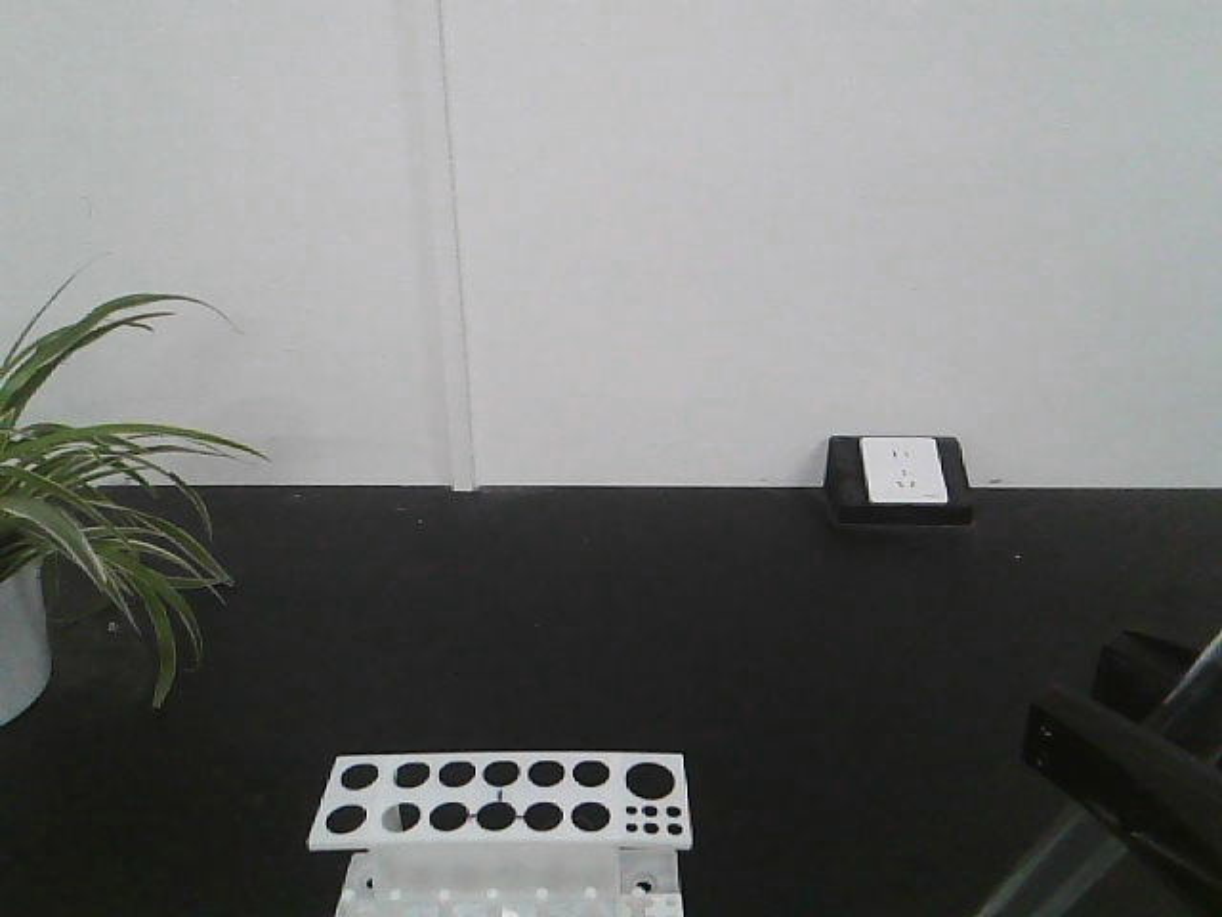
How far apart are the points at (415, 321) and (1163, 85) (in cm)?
79.6
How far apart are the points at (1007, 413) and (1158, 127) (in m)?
0.330
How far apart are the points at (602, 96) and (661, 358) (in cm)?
28.3
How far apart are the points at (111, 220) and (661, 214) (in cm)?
58.4
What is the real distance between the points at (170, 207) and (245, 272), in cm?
9.7
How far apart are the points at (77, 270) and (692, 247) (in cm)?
67.0
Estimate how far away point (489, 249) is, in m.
1.014
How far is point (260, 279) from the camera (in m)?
1.041
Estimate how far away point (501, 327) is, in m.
1.055
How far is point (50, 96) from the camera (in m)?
0.950
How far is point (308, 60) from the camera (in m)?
0.948
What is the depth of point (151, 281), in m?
1.039
